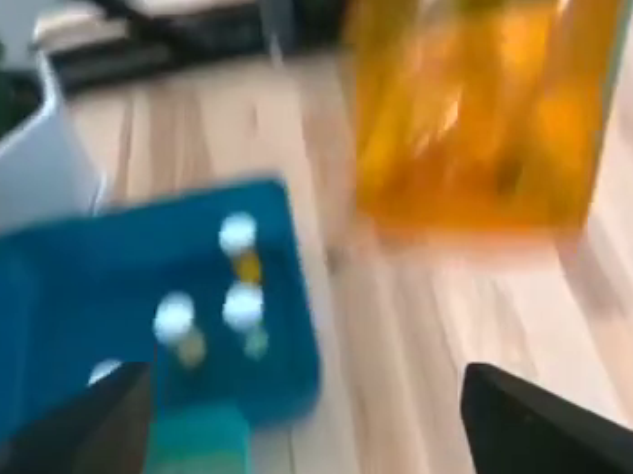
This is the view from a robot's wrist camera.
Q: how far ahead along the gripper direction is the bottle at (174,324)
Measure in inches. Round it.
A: The bottle at (174,324): 11 in.
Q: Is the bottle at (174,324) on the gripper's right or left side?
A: Left, I think.
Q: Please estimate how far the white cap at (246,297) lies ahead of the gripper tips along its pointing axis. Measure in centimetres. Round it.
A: Looks like 28 cm.
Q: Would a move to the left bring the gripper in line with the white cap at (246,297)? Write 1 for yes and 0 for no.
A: 1
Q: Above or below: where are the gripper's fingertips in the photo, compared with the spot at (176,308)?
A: In the photo, the gripper's fingertips are below the spot at (176,308).
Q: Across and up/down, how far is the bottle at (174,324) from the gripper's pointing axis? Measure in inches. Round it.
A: Move the gripper 2 in to the left and 4 in down.
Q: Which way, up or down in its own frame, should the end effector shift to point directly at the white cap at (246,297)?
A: Move the gripper down.
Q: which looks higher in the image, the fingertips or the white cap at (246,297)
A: In the image, the white cap at (246,297) appears higher than the fingertips.
